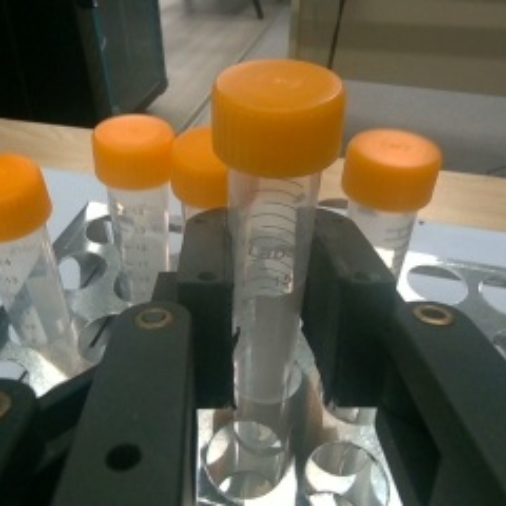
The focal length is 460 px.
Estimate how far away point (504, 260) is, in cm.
26.4
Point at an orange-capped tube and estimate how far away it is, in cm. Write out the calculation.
Pixel: (393, 159)
Edges: (342, 179), (418, 210)
Apparent size = √((418 - 342)² + (210 - 179)²) = 82 px
Real size ≈ 1.8 cm
Depth = focal length · real size / apparent size = 460 · 1.8 / 82 = 10.1 cm
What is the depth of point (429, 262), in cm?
15.7
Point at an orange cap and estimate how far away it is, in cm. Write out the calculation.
Pixel: (279, 98)
Edges: (213, 118), (342, 118)
Apparent size = 342 - 213 = 129 px
Real size ≈ 1.8 cm
Depth = focal length · real size / apparent size = 460 · 1.8 / 129 = 6.4 cm
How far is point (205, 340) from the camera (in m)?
0.078
